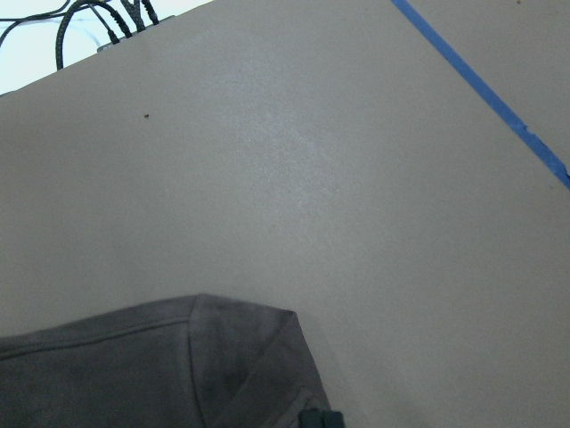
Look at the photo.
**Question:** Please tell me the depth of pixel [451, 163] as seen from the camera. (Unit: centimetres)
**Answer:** approximately 27 cm

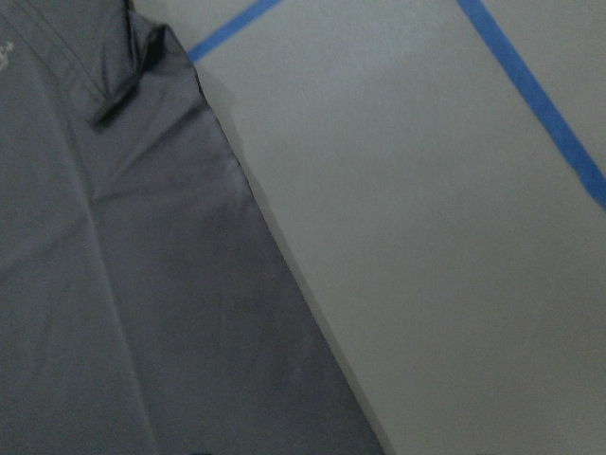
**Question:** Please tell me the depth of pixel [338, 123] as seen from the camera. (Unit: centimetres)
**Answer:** approximately 25 cm

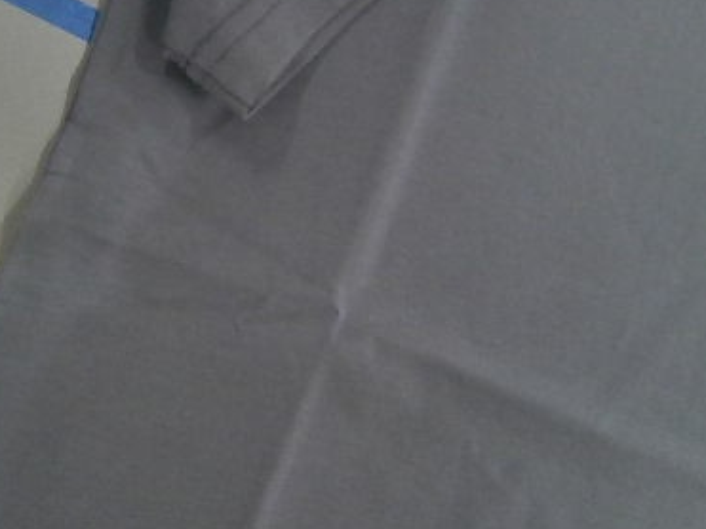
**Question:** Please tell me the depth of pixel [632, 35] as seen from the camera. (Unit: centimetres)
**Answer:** approximately 36 cm

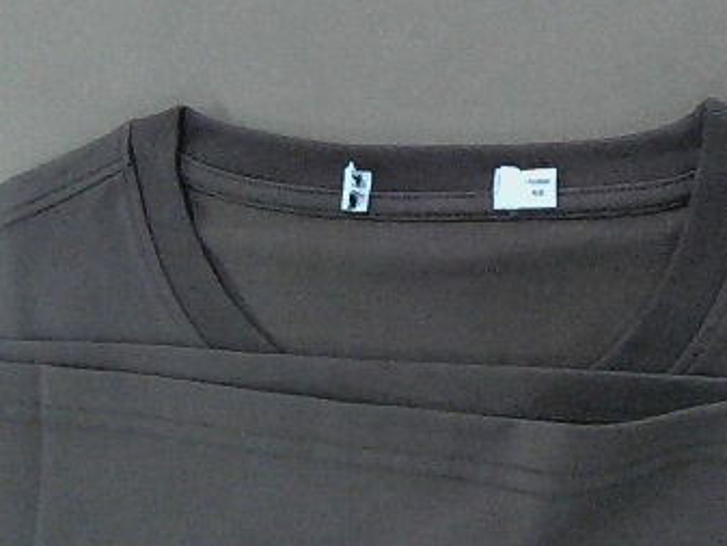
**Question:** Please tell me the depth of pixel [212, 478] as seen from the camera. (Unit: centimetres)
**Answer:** approximately 34 cm

